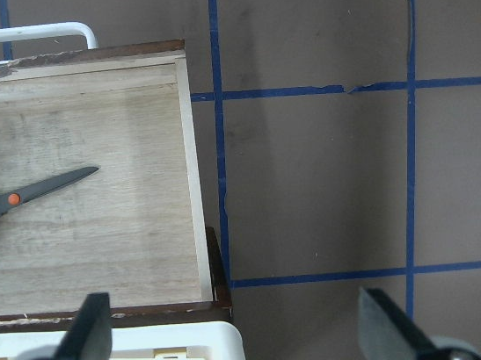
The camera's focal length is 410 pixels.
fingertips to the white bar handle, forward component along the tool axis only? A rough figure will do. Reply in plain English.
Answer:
201 mm ahead.
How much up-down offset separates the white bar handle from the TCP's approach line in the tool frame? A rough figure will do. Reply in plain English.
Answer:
142 mm up in the tool frame.
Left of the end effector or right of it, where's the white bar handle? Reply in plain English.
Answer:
Left.
